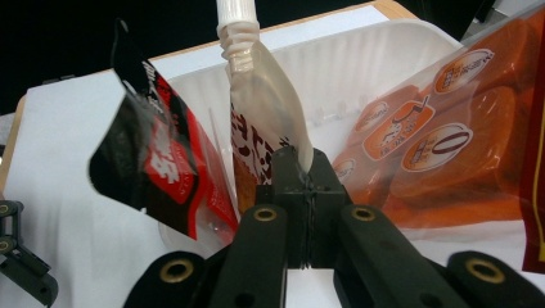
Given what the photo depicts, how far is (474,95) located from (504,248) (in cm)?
13.7

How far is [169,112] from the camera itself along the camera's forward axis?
0.138m

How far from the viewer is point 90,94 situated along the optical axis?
13.70 inches

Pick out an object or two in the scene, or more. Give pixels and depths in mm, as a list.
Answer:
- spouted pouch [260,109]: 106 mm

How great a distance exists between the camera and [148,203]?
0.104 metres

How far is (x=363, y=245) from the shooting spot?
0.061m

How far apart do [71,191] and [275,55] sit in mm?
231

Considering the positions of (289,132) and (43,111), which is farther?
(43,111)

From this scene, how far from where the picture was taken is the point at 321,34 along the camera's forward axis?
1.279 ft

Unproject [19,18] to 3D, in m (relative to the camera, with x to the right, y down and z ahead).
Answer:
(-0.603, -0.324, 0.667)

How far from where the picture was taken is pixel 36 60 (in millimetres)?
745

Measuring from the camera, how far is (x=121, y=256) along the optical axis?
0.226 m

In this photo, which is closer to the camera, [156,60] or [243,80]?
[243,80]

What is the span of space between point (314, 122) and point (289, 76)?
0.219 feet

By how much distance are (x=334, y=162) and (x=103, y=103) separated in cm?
28.3

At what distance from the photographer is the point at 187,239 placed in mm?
228

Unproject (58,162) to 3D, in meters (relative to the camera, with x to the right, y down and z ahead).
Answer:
(-0.222, 0.009, 0.288)
